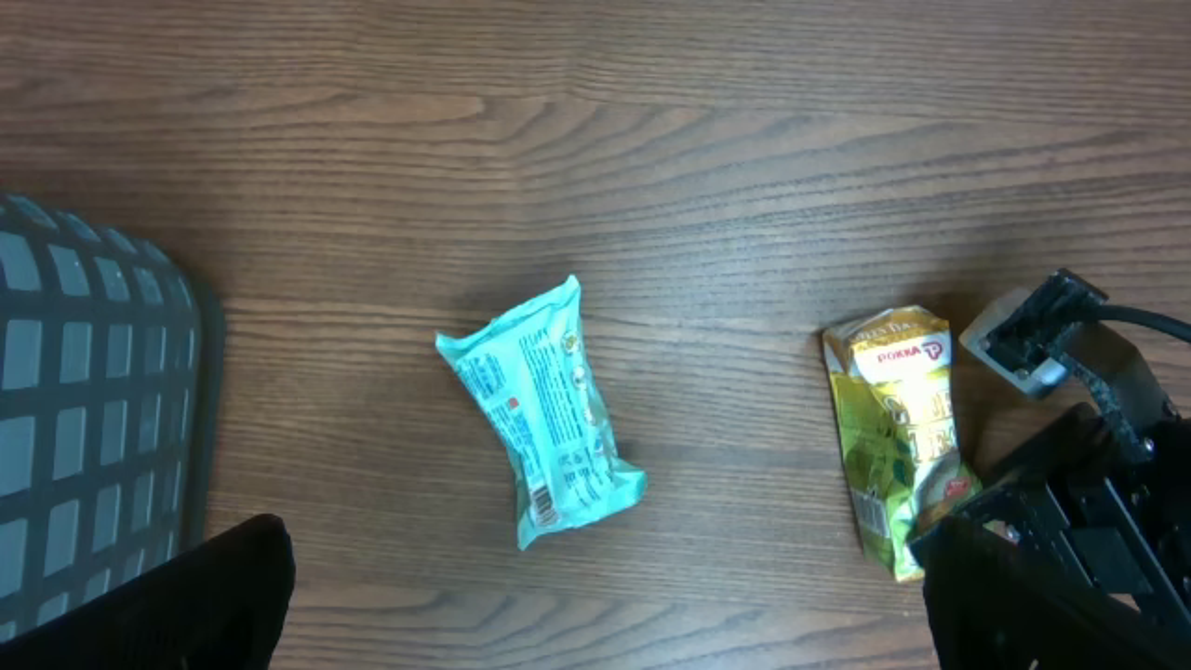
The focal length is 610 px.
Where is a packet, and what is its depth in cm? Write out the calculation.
Location: (518, 363)
Opposite edges: (506, 312), (593, 522)
Apparent size = sqrt((593 - 506)^2 + (522 - 312)^2) = 227 px
Real size: about 11.9 cm
Depth = focal length * real size / apparent size = 610 * 11.9 / 227 = 32.0 cm
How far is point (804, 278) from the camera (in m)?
0.343
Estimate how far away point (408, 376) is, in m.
0.346
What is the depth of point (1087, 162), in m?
0.340
